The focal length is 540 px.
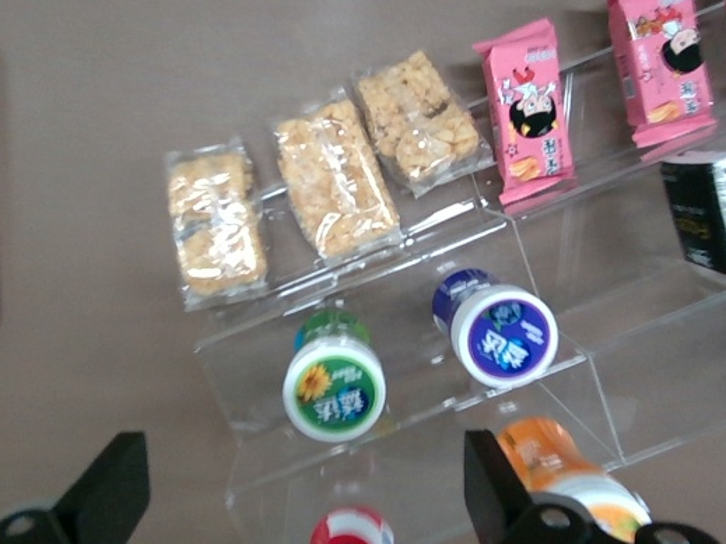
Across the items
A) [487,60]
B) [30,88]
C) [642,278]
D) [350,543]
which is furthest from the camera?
[642,278]

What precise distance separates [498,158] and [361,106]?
0.370ft

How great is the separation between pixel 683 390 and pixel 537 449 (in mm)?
270

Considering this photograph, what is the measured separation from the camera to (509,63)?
372mm

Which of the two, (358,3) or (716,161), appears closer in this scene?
(716,161)

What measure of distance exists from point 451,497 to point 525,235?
0.217 meters

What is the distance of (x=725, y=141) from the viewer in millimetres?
407

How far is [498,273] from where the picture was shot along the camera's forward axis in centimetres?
46.0

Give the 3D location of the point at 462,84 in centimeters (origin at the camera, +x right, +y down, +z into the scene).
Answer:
(8.0, -15.3, 43.4)

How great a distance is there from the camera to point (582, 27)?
43.3 centimetres

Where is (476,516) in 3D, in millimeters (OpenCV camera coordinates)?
(26, 57, 129)

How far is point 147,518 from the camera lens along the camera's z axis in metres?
0.475

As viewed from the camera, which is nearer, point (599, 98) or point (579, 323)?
point (599, 98)

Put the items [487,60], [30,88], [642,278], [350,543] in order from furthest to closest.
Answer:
[642,278]
[30,88]
[487,60]
[350,543]

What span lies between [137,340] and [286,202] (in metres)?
0.172

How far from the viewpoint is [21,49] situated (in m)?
0.407

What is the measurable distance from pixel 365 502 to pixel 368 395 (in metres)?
0.120

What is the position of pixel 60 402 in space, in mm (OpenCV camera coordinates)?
(-258, 111, 454)

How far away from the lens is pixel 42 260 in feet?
1.423

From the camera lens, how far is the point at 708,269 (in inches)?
14.01

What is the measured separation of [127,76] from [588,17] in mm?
374

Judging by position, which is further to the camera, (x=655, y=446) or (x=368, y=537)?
(x=655, y=446)

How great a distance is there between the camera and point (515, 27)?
0.430 m
